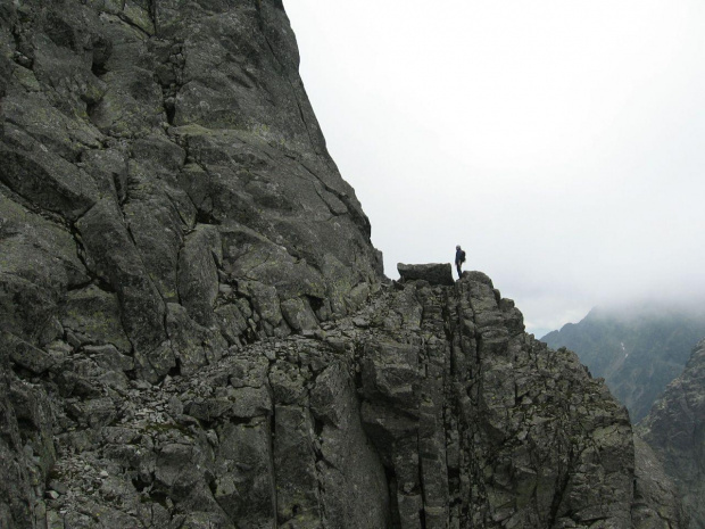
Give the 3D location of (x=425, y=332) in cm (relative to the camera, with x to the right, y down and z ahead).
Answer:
(549, 510, 3231)

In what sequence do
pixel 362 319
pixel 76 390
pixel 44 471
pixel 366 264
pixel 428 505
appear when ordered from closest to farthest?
pixel 44 471
pixel 76 390
pixel 428 505
pixel 362 319
pixel 366 264

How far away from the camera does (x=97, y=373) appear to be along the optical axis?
744 inches

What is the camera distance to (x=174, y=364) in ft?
70.7

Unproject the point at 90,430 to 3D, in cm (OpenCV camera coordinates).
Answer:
(-1035, 656, 1706)

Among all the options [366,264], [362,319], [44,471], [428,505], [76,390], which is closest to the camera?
[44,471]

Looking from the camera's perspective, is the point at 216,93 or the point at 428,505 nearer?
the point at 428,505

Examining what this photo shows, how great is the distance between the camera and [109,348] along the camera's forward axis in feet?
65.3

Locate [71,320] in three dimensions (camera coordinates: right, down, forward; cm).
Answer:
(-1282, 254, 1967)

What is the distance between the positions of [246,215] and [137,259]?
30.6 feet

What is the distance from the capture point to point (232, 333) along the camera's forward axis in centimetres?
2461

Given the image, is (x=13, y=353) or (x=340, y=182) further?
(x=340, y=182)

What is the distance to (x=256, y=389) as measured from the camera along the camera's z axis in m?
22.1

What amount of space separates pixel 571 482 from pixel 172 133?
36.0 meters

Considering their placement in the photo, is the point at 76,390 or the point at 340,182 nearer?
the point at 76,390

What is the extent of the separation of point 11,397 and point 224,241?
15.4m

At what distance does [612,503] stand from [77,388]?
31607 millimetres

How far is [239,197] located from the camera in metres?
30.0

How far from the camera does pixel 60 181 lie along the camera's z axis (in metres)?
21.8

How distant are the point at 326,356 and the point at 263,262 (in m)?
7.62

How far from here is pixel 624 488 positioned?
28.3 metres

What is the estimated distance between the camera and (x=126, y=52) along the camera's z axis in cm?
3303

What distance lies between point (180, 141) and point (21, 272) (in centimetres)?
1524
